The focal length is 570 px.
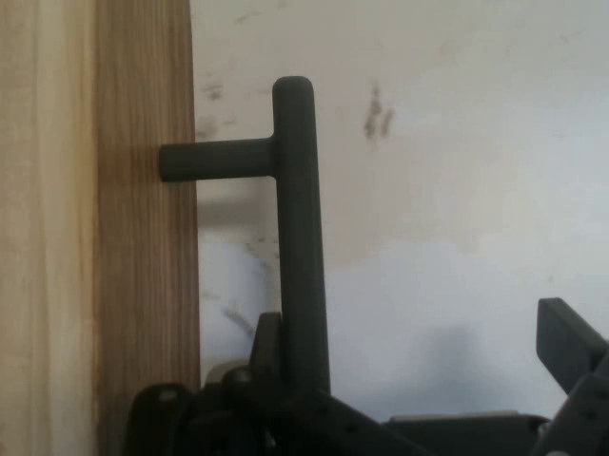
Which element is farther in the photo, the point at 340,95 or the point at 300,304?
the point at 340,95

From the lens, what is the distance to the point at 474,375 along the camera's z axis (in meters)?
0.248

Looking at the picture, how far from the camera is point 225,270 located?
0.262 m

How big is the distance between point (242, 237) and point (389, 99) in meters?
0.094

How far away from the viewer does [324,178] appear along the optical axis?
0.265 m

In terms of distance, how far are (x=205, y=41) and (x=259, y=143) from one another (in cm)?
11.3

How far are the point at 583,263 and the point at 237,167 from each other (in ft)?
0.523

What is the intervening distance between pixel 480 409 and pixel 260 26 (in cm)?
20.2

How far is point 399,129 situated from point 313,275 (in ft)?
0.380

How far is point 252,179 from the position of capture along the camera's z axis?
268 millimetres

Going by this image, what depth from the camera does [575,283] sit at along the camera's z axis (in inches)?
9.86

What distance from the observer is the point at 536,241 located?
254mm

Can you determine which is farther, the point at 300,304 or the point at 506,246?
the point at 506,246

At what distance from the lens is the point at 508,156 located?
0.855ft

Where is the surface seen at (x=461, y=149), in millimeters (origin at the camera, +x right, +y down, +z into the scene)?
(71, -36, 263)

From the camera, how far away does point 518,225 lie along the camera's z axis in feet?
0.839

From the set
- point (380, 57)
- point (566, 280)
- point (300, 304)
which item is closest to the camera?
point (300, 304)

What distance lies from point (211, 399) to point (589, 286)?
0.618 feet

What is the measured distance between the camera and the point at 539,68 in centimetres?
26.6

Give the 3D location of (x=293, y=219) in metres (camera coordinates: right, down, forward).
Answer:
(-0.004, -0.002, 0.179)

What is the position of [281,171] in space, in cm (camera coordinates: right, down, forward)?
(-0.8, -1.8, 18.4)

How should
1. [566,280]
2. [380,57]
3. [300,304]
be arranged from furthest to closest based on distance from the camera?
[380,57]
[566,280]
[300,304]
